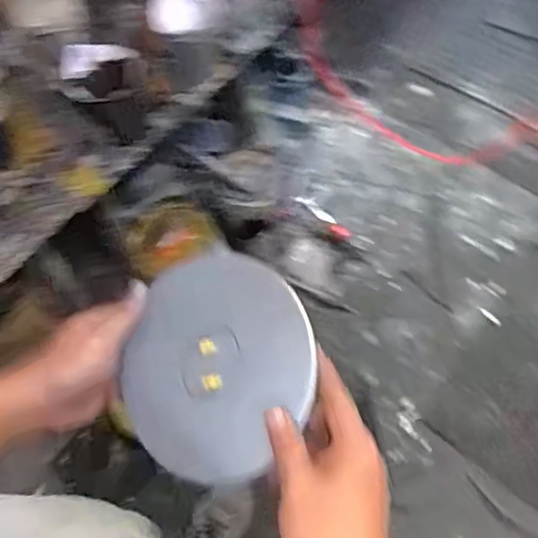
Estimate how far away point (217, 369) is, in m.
0.459
